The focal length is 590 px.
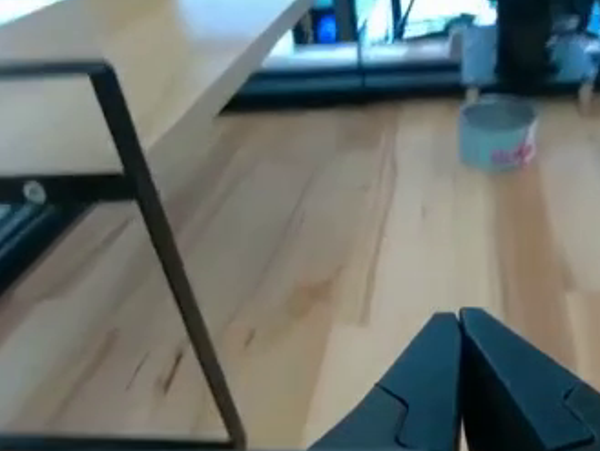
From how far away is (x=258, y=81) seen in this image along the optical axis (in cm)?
63.2

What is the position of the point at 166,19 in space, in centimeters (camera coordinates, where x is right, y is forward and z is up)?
(-7.5, 36.1, 12.0)

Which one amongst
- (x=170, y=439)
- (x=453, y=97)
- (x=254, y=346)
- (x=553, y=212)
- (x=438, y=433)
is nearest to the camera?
(x=438, y=433)

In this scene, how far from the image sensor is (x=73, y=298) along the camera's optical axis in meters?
0.398

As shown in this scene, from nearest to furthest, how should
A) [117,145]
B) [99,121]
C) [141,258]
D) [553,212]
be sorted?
[117,145] < [99,121] < [553,212] < [141,258]

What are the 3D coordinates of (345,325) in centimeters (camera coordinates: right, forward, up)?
(2.6, 33.0, -5.6)

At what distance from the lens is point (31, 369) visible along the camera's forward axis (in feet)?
1.143

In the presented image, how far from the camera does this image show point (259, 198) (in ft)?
1.534

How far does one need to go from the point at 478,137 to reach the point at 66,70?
1.070 ft

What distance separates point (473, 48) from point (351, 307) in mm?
382

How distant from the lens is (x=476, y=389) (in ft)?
0.271

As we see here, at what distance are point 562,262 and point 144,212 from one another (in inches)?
9.88

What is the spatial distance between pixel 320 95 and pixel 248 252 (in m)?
0.247

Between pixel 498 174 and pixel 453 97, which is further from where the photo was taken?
pixel 453 97

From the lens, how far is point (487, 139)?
17.13 inches

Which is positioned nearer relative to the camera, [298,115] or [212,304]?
[212,304]

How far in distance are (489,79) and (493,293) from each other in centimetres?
28.8

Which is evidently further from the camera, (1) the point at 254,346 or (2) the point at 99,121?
(1) the point at 254,346

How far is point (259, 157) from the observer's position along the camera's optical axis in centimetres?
52.7

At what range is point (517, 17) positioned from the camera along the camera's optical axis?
525 millimetres

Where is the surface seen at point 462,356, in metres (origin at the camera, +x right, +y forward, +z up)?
(0.023, 0.082, -0.019)

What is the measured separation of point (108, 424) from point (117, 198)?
0.153 metres

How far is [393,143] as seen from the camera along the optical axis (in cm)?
51.1
